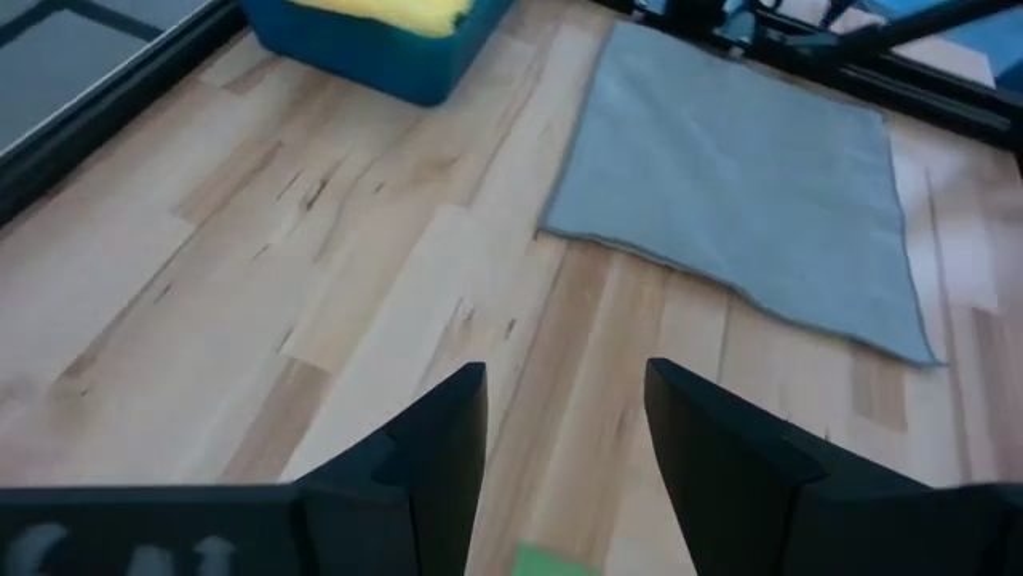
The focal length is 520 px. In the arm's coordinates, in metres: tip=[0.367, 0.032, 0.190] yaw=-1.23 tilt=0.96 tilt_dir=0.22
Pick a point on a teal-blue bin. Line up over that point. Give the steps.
Teal-blue bin: pixel (395, 61)
Spot straight below the gripper: (469, 540)
Error right in the picture ≈ -0.081 m
Error up in the picture ≈ 0.323 m
Picture right, in the arm's axes = (cos(yaw), sin(yaw)) = (cos(-1.23), sin(-1.23)) = (0.334, -0.942)
Picture up, in the arm's axes = (-sin(yaw), cos(yaw)) = (0.942, 0.334)
Move = error right * picture right + error up * picture up = -0.081 * (0.334, -0.942) + 0.323 * (0.942, 0.334) = (0.277, 0.184) m
Goal = tip + move = (0.367, 0.032) + (0.277, 0.184) = (0.644, 0.216) m
Length of the move = sqrt(0.277^2 + 0.184^2) = 0.333 m
Already lined up (within 0.02 m)? 0.333 >= 0.02, so no
